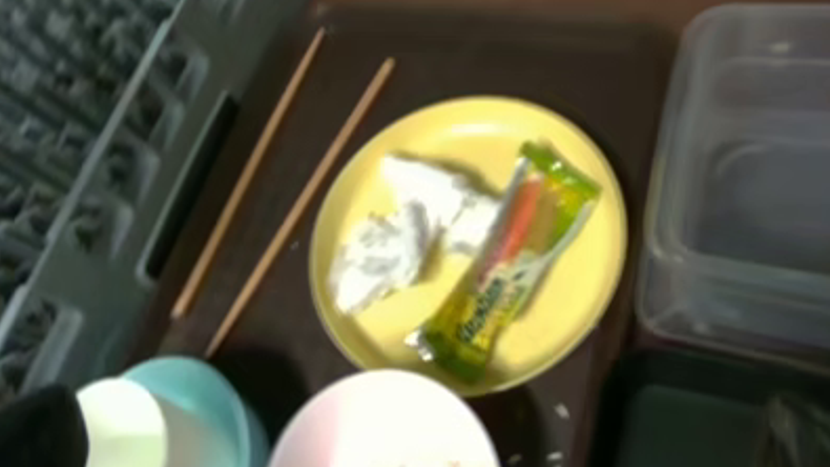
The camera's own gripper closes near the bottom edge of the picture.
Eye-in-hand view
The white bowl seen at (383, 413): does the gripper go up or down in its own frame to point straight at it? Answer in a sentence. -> In the gripper frame, pointing straight at the white bowl seen at (383, 413) requires the gripper to move down.
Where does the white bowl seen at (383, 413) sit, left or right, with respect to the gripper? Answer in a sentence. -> For alignment with the white bowl seen at (383, 413), the direction of travel is left.
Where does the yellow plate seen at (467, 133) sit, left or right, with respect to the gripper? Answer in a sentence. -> For alignment with the yellow plate seen at (467, 133), the direction of travel is right.
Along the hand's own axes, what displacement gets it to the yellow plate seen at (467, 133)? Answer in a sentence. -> Using the gripper's own axes, the move from the fingertips to the yellow plate seen at (467, 133) is 3.3 cm to the right, 7.5 cm down and 34.6 cm forward.
